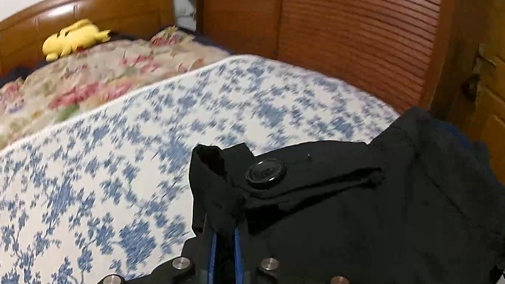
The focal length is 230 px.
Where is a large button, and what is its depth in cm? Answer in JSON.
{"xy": [267, 172], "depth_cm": 14.6}
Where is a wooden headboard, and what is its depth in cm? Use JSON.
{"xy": [133, 7], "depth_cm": 116.8}
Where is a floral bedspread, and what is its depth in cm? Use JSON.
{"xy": [88, 199], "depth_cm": 29.2}
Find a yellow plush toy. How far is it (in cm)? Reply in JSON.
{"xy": [80, 35], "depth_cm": 96.4}
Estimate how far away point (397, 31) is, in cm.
41.4
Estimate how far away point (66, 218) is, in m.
0.259
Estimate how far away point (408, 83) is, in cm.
45.8
